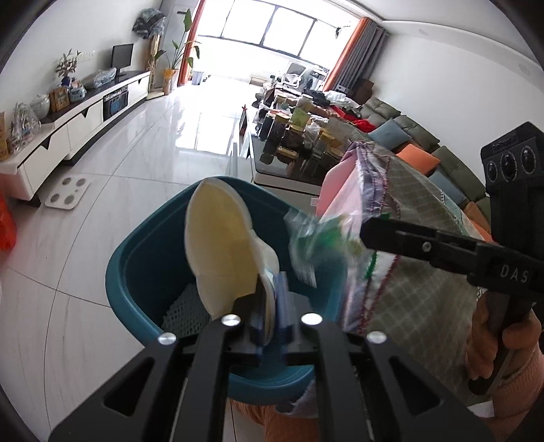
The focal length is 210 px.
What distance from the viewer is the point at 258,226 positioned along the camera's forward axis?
24.8cm

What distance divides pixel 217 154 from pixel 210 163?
0.441 feet

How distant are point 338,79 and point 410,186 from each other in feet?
11.021

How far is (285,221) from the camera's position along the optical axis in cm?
24.1

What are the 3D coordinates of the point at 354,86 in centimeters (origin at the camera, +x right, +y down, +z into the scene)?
(128.3, -219.6, 257.0)

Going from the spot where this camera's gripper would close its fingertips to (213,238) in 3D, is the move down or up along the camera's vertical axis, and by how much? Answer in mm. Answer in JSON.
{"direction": "up", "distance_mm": 29}

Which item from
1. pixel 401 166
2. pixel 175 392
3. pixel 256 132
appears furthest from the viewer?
pixel 256 132

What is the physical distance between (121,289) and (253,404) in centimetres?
11.3

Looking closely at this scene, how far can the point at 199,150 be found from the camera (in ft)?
4.581

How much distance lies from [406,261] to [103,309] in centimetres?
84.6

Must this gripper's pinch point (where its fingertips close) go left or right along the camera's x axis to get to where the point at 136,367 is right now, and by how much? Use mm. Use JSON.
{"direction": "left", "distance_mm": 44}

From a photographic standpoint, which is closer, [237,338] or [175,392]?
[175,392]

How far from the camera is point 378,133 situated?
5.974ft

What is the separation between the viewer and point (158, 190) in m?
1.008

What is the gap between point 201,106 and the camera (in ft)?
6.633

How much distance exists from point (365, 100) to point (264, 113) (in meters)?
2.305

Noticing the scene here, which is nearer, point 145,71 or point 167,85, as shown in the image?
point 145,71

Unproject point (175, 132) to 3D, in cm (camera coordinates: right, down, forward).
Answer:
(-81.1, -78.6, 148.0)

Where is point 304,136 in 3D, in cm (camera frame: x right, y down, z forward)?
(15.2, -43.1, 93.5)

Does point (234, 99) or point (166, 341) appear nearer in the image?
point (166, 341)

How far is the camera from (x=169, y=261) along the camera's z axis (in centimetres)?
19.9

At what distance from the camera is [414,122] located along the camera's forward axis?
5.478ft

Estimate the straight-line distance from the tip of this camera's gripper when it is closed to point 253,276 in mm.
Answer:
40

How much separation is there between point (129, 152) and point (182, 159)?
16.19 inches

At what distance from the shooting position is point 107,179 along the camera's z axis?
911 millimetres

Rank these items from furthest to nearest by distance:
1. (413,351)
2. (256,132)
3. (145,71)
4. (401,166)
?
(145,71) → (256,132) → (401,166) → (413,351)

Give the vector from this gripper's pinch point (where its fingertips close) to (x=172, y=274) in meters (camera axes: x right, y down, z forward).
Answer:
(-0.115, 0.021, 0.086)
